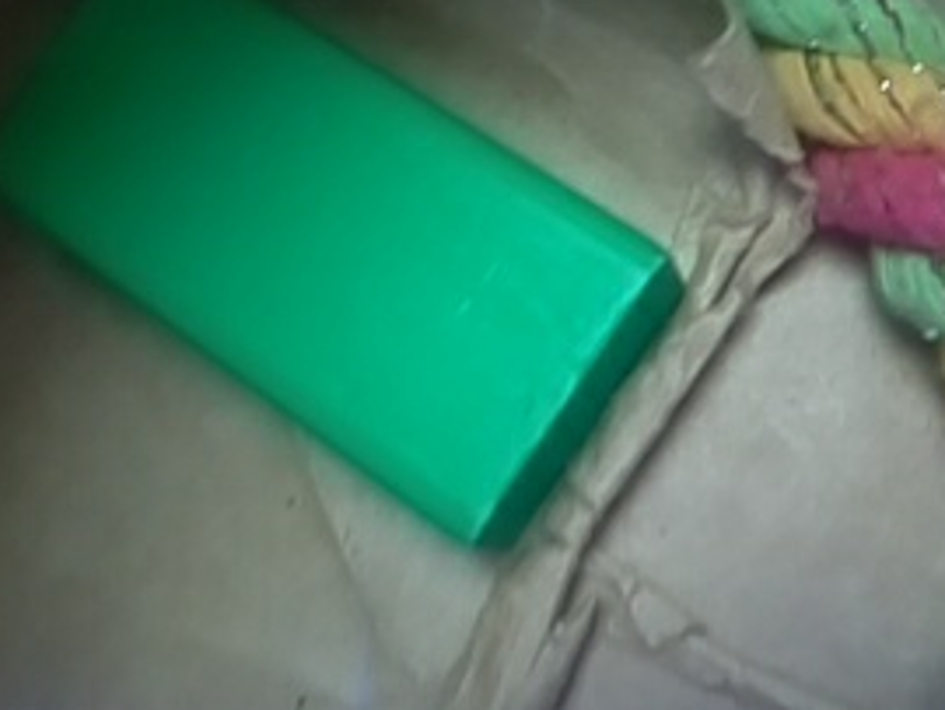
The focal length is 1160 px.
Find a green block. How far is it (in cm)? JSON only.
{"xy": [435, 302], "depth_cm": 9.8}
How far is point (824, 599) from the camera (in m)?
0.103
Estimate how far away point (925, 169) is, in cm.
9.3
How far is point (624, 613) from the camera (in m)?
0.105
